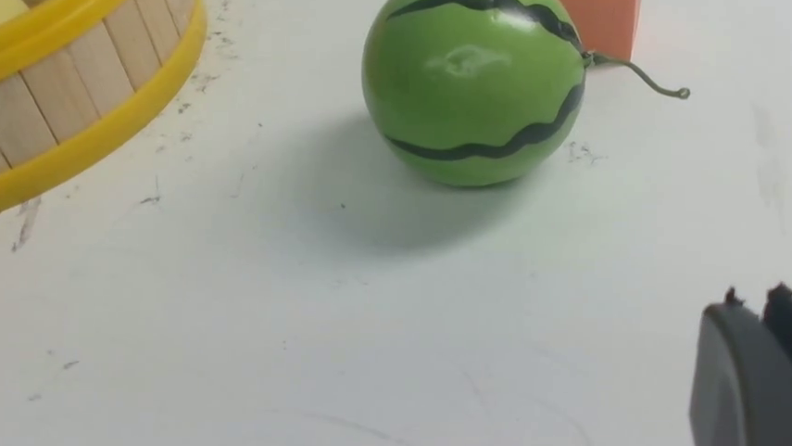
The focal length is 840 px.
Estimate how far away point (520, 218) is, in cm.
28.6
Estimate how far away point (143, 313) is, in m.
0.276
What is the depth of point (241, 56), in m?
0.371
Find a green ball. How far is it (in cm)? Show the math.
Pixel: (476, 60)
Edges: (373, 120), (572, 27)
Size in pixels = sqrt((572 - 373)**2 + (120 - 27)**2) = 220 px
Physical size ~ 6.9 cm
Depth = focal length * physical size / size in pixels = 840 * 6.9 / 220 = 26.3 cm
